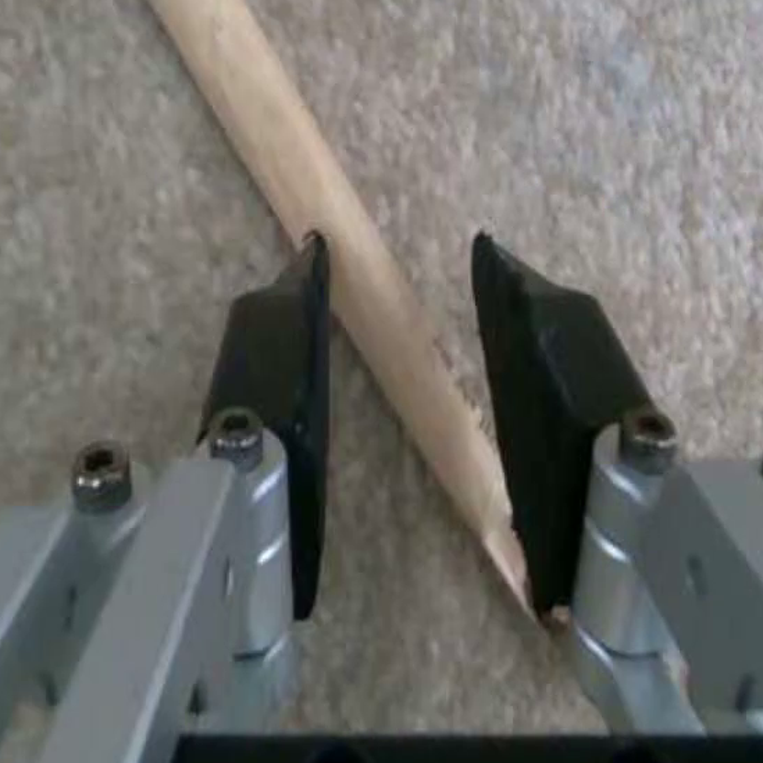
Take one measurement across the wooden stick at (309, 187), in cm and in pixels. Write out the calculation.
True size ≈ 1.6 cm
Edge pixels: (273, 209), (341, 169)
Size in pixels = √((341 − 273)² + (209 − 169)²) = 79 px
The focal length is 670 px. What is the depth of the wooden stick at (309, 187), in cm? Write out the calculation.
Distance from the camera = focal length × true size / size in pixels = 670 × 1.6 / 79 = 13.6 cm
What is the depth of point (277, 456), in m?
0.083
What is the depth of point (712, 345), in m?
0.168
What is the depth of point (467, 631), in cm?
13.2
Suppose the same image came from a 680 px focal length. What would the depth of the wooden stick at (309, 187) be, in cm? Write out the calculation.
Distance from the camera = focal length × true size / size in pixels = 680 × 1.6 / 79 = 13.8 cm
